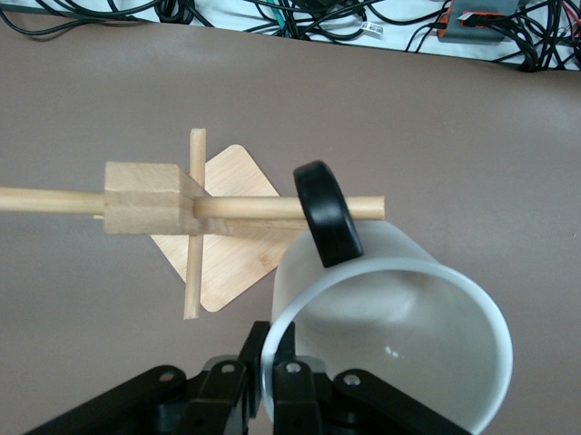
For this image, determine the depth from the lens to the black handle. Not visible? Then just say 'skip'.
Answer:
12.6 cm
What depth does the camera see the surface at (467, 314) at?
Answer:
15.5 cm
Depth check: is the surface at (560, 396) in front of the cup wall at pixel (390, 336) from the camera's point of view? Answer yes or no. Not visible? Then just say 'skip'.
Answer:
no
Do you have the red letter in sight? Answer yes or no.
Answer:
no
